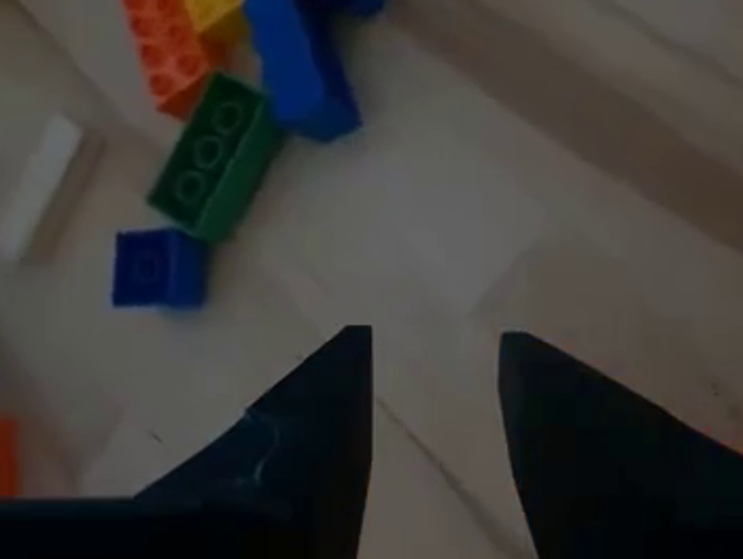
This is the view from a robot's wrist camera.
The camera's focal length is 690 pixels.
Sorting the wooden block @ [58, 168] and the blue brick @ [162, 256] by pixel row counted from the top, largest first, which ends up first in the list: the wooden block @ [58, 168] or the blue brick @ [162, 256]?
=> The blue brick.
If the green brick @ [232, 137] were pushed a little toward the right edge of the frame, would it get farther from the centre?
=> No.
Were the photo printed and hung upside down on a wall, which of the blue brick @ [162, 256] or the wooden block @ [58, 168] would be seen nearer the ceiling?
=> The blue brick.
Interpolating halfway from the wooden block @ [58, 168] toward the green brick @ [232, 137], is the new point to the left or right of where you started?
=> Right.
